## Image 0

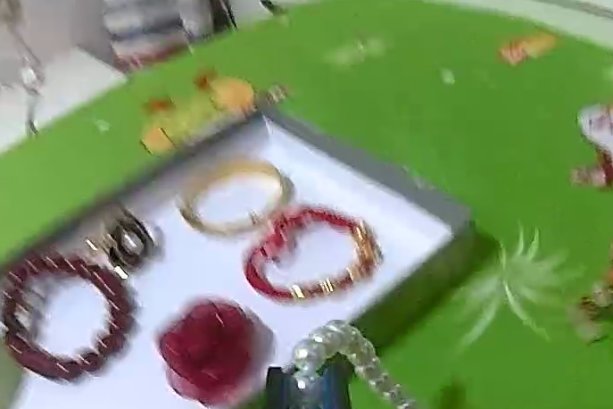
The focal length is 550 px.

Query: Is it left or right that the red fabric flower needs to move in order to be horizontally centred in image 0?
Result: right
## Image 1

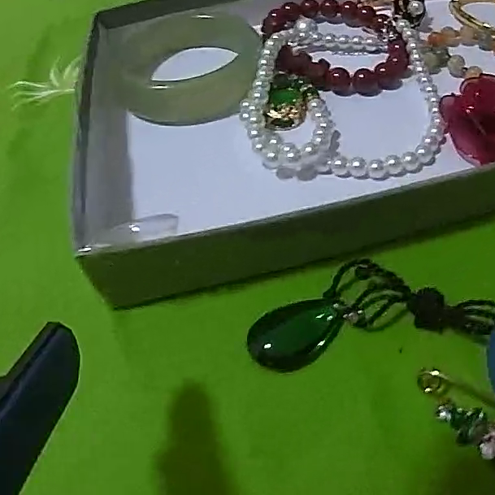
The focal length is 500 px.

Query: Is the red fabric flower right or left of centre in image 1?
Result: right
